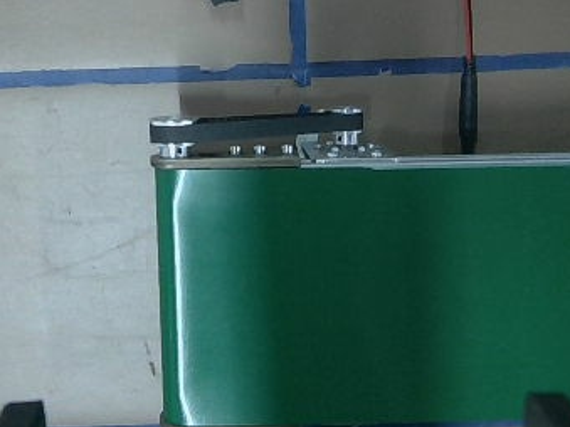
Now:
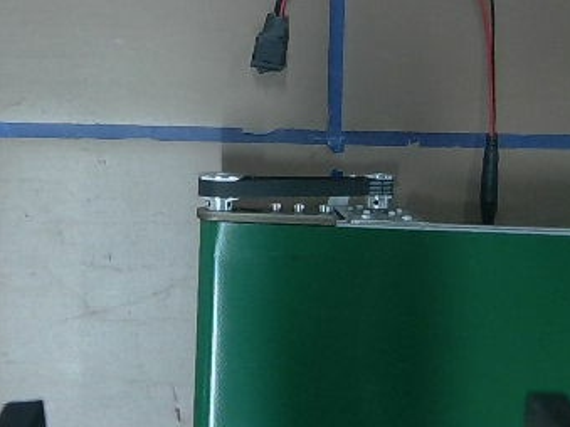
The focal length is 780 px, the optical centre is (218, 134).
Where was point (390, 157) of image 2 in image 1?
[361, 88]
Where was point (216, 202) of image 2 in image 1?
[169, 149]
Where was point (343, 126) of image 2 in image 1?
[308, 58]
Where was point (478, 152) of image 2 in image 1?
[455, 77]
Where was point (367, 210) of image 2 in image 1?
[335, 148]
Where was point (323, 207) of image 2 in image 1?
[286, 147]
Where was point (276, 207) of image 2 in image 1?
[235, 150]
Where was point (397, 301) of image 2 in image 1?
[370, 243]
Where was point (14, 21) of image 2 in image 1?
out of view
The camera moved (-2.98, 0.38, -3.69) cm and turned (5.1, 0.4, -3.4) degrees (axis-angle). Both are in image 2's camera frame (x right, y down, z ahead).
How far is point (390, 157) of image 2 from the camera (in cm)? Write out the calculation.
Same point in image 1: (361, 88)
Lens distortion: small
Without the rotation = (361, 88) rotated by (-5.1, -0.4, 3.4) degrees = (356, 166)
Disparity in x = 356 - 390 = -34 px
Pixels from centre = 356 - 218 = 138 px
Depth = (focal length × move right - pixels from centre × move ahead) / disparity = (780 × (-2.98) - 138 × (-3.69)) / (-34) = (-2324.4 - (-509.22)) / (-34) = -1815.18 / (-34) = 53.4 cm
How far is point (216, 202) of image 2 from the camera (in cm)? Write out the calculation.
Same point in image 1: (169, 149)
Lens distortion: small
Without the rotation = (169, 149) rotated by (-5.1, -0.4, 3.4) degrees = (160, 216)
Disparity in x = 160 - 216 = -56 px
Pixels from centre = 160 - 218 = -58 px
Depth = (focal length × move right - pixels from centre × move ahead) / disparity = (780 × (-2.98) - (-58) × (-3.69)) / (-56) = (-2324.4 - 214.02) / (-56) = -2538.42 / (-56) = 45.3 cm
